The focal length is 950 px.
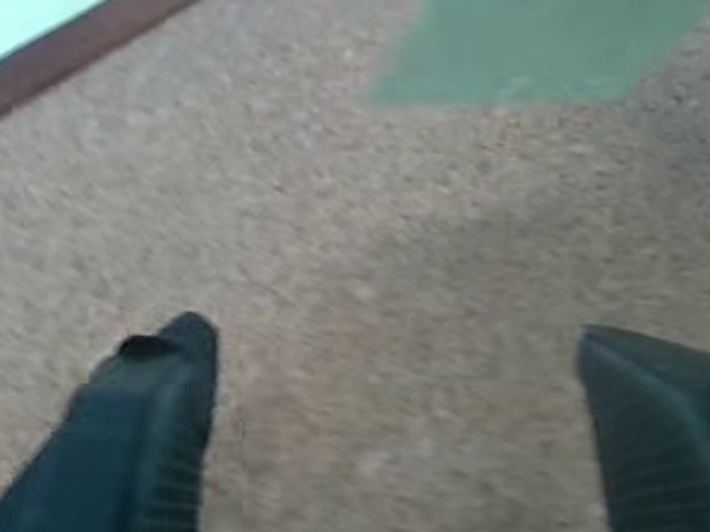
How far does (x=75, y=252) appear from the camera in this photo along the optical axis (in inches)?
6.83

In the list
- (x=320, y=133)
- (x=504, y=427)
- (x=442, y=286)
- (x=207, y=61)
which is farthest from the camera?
(x=207, y=61)

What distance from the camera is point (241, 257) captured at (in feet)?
0.566

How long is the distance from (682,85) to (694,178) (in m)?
0.034

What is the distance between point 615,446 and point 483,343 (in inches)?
2.04

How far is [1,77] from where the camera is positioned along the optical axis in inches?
8.35

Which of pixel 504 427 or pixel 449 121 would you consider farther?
pixel 449 121

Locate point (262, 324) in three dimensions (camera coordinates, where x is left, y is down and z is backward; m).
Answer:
(0.016, 0.010, -0.161)

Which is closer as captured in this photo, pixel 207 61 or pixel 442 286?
pixel 442 286

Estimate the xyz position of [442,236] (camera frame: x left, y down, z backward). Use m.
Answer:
(-0.016, -0.005, -0.177)

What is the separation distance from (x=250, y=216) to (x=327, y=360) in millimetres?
39

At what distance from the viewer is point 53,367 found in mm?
153

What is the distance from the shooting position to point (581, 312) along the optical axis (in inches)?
6.41

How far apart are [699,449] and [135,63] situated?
176 mm

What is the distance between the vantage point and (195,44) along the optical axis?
22.7cm

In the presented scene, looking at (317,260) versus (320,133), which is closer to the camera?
(317,260)

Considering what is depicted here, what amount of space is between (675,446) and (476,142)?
0.399ft

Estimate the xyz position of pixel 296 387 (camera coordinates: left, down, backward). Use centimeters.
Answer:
(0.9, 1.9, -15.1)

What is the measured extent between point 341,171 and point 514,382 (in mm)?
61

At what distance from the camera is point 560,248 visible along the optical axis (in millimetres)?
175

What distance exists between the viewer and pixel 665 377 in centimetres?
9.4

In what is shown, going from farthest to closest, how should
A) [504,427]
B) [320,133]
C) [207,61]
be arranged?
[207,61], [320,133], [504,427]

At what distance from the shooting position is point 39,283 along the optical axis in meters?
0.168
